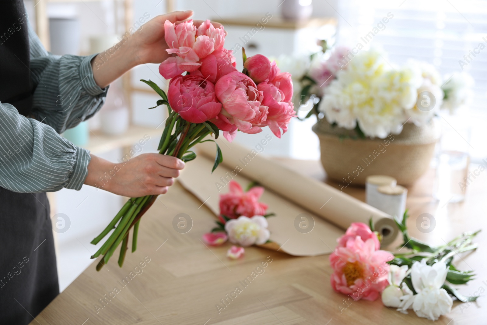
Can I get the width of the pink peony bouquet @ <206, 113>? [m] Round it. 0.25
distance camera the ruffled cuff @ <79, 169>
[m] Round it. 1.20
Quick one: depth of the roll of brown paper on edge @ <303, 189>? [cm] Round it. 169
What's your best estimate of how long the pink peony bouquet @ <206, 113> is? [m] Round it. 0.42
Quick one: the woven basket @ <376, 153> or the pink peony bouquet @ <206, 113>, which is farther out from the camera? woven basket
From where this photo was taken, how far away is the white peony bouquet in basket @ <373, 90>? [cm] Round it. 169
